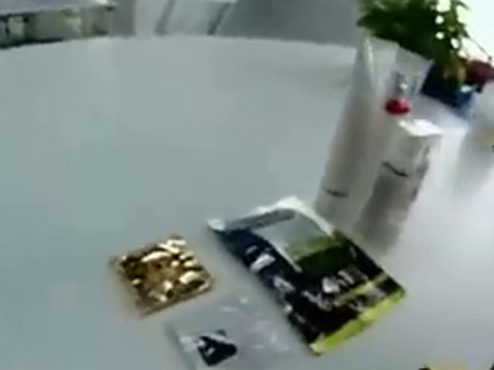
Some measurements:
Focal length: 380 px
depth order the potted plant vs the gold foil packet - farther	potted plant
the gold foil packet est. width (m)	0.062
